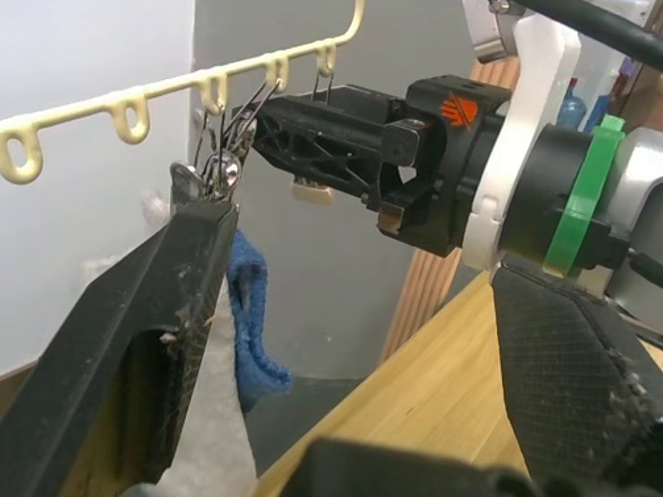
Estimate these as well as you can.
1. Tell me which of the surface at (497, 102) and the surface at (132, 351) is more distant from the lens.
1: the surface at (497, 102)
2: the surface at (132, 351)
1: the surface at (497, 102)
2. whats closer to the camera the surface at (545, 103) or the surface at (560, 429)
1: the surface at (560, 429)
2: the surface at (545, 103)
1: the surface at (560, 429)
3. How much distance separates the camera from the surface at (624, 323)?
1: 5 centimeters
2: 12 centimeters
3: 7 centimeters
4: 20 centimeters
3: 7 centimeters
4. How far off is the surface at (550, 52) from whoever took this picture?
1: 26 centimeters
2: 15 centimeters
3: 8 centimeters
4: 5 centimeters
2: 15 centimeters
5. how far away is the surface at (336, 139) from the camera in this shot
1: 9 centimeters
2: 5 centimeters
3: 17 centimeters
4: 31 centimeters
3: 17 centimeters
6. How much is the distance from the surface at (624, 323) to the surface at (336, 139)?
1: 6 centimeters
2: 20 centimeters
3: 35 centimeters
4: 11 centimeters
4: 11 centimeters
